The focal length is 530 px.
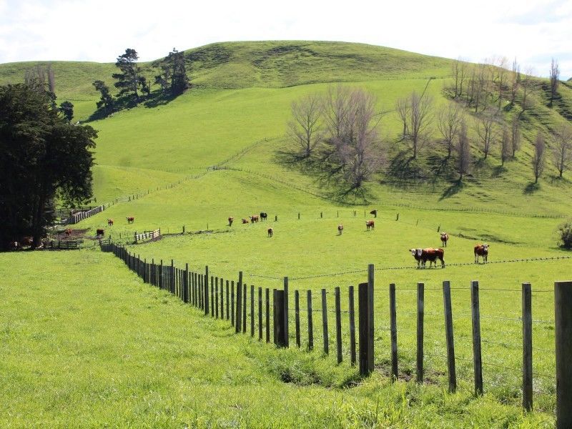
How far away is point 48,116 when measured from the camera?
59.1 meters

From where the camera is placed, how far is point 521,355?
12609 millimetres

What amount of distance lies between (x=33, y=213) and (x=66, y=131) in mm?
9500

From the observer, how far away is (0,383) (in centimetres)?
1027

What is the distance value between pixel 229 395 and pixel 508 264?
32.4 metres

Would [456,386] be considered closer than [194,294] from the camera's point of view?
Yes

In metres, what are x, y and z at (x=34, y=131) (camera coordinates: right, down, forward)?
(-25.51, -8.46, 53.50)

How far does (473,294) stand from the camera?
28.4ft

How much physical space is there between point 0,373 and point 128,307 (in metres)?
9.09

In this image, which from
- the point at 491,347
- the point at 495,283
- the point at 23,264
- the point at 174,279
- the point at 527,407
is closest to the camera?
the point at 527,407

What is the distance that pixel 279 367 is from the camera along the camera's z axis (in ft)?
37.8

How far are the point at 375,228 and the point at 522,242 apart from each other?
68.6 feet

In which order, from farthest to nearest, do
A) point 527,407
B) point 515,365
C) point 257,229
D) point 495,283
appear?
point 257,229
point 495,283
point 515,365
point 527,407

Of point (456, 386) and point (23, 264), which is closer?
point (456, 386)

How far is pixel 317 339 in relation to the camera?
14523 mm

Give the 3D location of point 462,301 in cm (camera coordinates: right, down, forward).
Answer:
(770, 378, 2294)

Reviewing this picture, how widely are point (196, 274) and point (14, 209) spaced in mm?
42537

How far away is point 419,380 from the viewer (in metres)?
9.53

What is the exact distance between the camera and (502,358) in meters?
12.3

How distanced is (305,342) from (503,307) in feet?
35.2

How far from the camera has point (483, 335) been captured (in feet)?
50.9

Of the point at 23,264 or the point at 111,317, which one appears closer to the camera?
the point at 111,317

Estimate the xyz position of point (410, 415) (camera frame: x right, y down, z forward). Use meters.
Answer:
(1.83, 2.94, 7.71)
